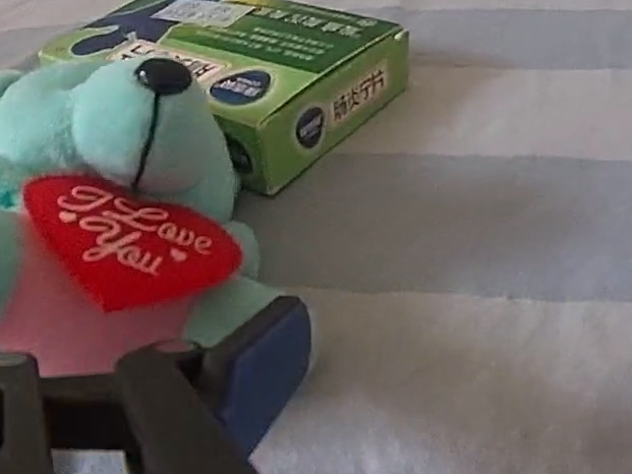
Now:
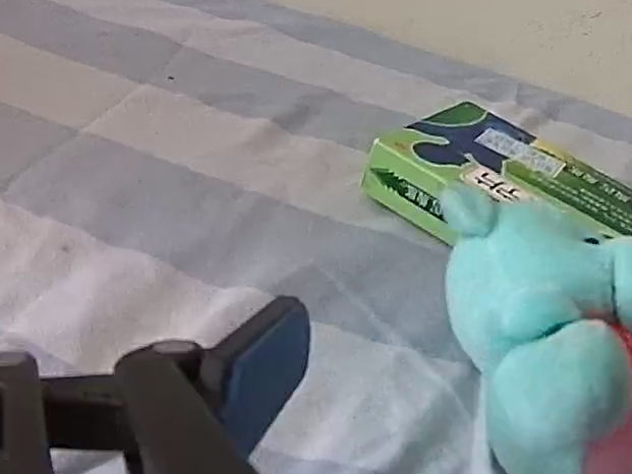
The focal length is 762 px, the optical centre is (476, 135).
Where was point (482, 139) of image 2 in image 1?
[162, 12]
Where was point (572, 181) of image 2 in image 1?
[250, 23]
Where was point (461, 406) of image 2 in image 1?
hidden
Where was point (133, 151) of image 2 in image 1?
out of view
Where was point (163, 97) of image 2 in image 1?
out of view
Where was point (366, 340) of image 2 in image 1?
out of view
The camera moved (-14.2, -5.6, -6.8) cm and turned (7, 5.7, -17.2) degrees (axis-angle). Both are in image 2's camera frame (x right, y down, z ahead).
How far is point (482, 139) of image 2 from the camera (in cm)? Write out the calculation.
Same point in image 1: (162, 12)
Lens distortion: too large to triangulate
Depth by eye ~ 34.6 cm
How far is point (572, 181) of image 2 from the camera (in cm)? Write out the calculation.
Same point in image 1: (250, 23)
Lens distortion: too large to triangulate
Depth by eye ~ 33.4 cm
